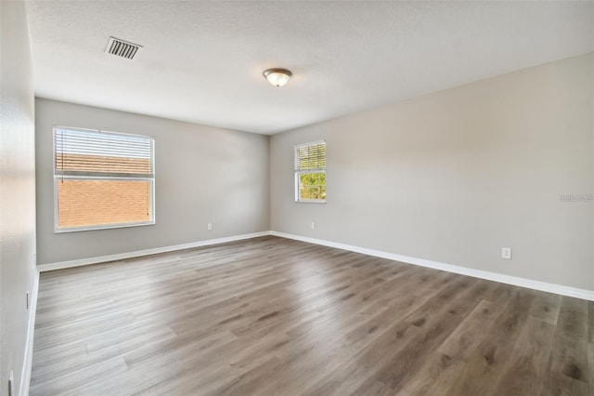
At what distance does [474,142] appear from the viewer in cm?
337

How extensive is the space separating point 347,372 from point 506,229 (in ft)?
9.03

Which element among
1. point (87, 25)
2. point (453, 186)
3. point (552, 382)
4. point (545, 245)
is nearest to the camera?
point (552, 382)

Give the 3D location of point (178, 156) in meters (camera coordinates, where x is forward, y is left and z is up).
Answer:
(5.05, 2.28, 0.80)

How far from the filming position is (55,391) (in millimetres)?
1510

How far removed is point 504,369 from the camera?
5.55 feet

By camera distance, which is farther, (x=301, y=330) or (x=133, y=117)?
(x=133, y=117)

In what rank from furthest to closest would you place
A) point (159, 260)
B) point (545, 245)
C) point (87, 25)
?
point (159, 260), point (545, 245), point (87, 25)

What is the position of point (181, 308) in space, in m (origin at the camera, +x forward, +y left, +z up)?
(2.57, 1.13, -1.08)

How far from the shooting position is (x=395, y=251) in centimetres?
420

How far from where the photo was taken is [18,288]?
1503 millimetres

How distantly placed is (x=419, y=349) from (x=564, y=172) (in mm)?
2546

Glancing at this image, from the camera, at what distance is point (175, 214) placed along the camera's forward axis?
5031 millimetres

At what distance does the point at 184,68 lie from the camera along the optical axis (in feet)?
9.45

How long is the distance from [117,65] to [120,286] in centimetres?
251

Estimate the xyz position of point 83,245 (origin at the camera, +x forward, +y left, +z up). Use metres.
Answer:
(4.05, 3.31, -0.74)

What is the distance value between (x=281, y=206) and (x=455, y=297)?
4.16 metres

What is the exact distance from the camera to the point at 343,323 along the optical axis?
88.6 inches

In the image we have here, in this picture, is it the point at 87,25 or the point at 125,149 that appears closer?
the point at 87,25

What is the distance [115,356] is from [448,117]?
4.38m

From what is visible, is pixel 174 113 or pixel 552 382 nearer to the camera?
pixel 552 382

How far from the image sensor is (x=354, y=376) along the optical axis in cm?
163

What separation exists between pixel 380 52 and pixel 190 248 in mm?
4534
